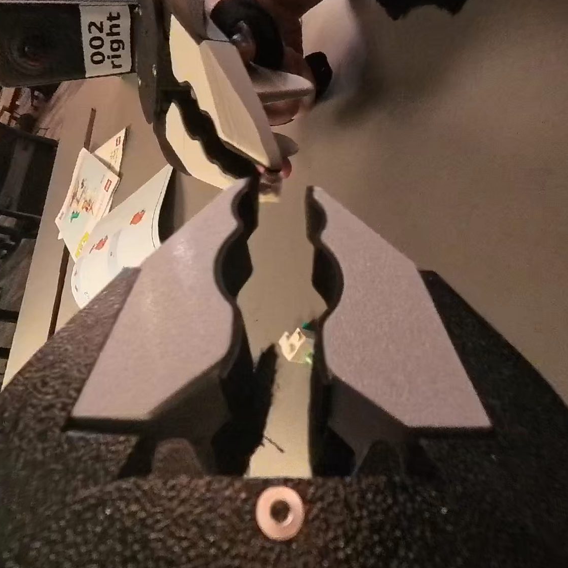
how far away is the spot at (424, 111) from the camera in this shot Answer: 20.9 cm.
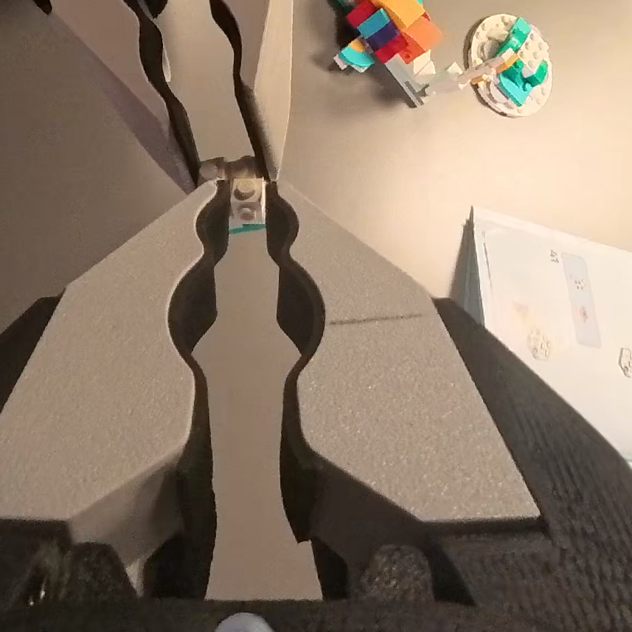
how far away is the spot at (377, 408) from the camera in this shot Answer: 8.1 cm.
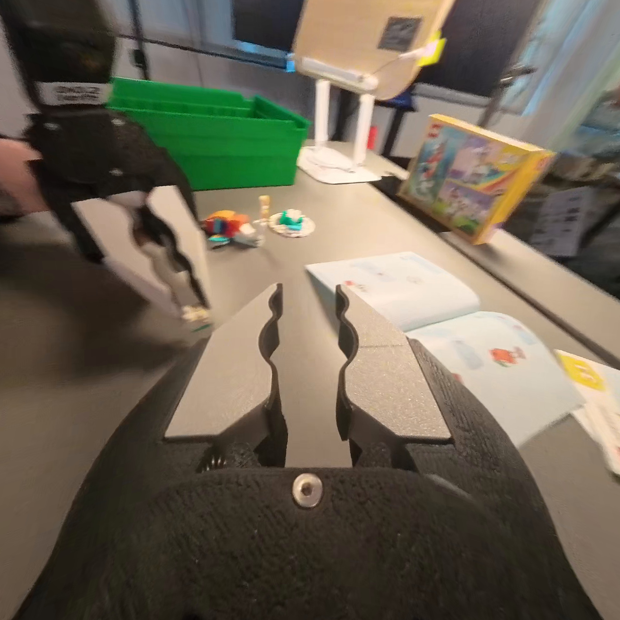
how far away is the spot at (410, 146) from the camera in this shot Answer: 334.8 cm.
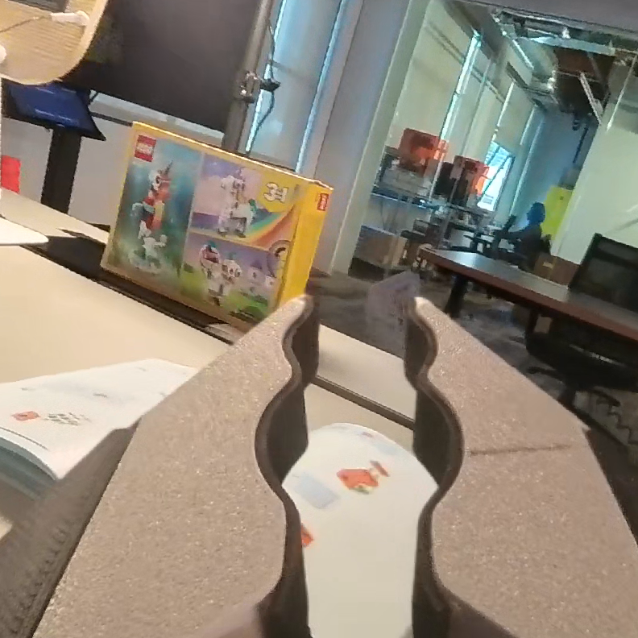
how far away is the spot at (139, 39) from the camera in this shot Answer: 202.8 cm.
